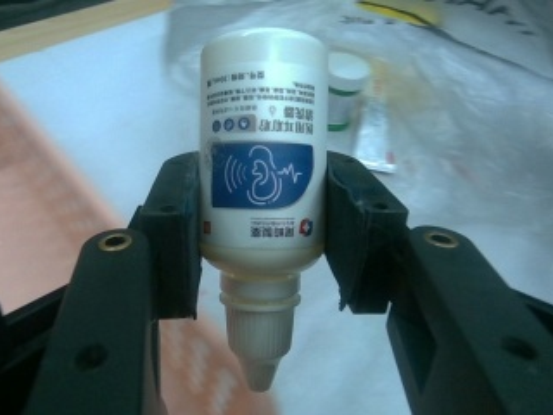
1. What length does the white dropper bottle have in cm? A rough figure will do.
9
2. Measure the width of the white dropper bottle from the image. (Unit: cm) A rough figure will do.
3
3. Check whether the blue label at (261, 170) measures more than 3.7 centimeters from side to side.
nope
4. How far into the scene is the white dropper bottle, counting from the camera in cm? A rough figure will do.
9
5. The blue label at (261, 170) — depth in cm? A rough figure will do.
9
